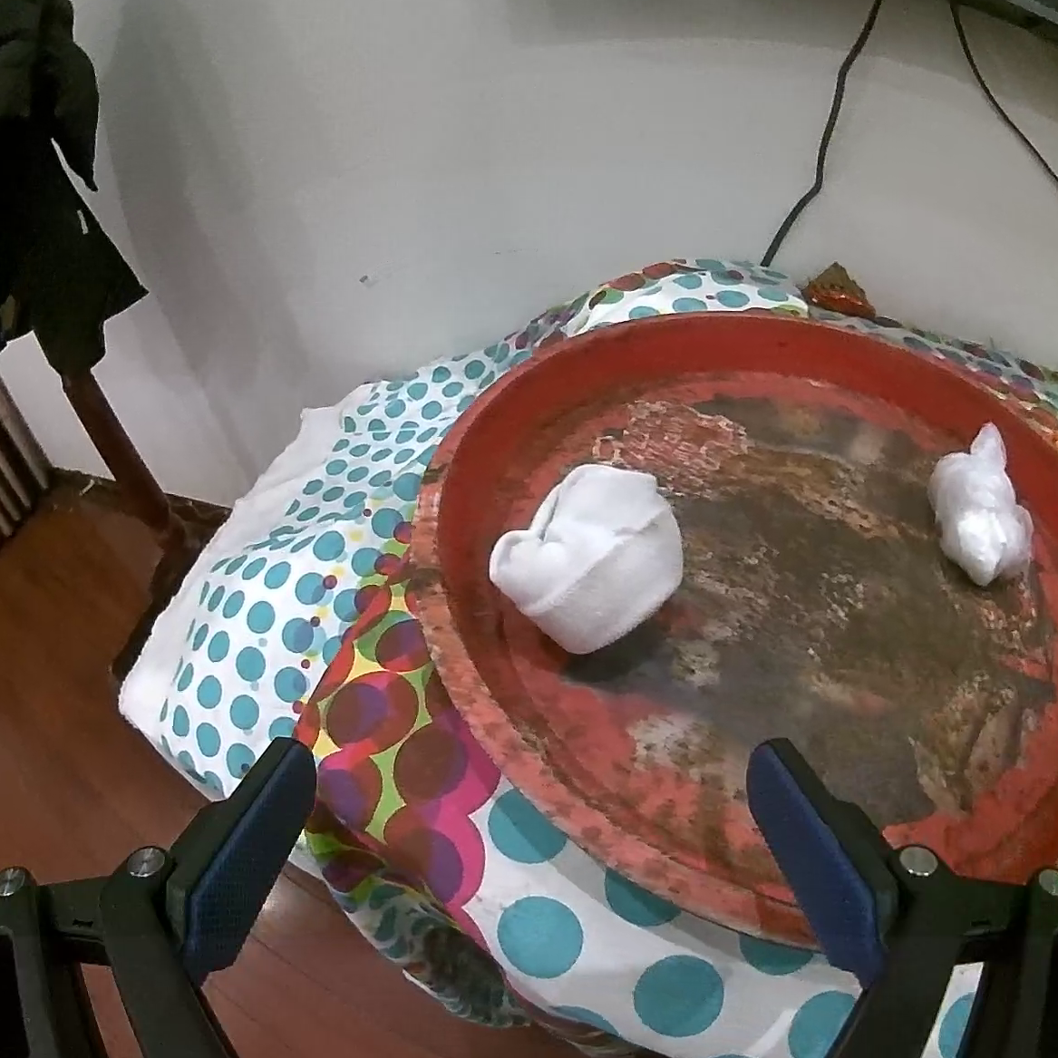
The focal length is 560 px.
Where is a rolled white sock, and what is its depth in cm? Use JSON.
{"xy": [593, 567], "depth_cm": 16.3}
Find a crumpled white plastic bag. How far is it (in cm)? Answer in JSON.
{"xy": [978, 503], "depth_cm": 17.6}
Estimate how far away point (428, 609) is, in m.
0.162
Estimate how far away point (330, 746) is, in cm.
18.0
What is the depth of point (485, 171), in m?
0.424
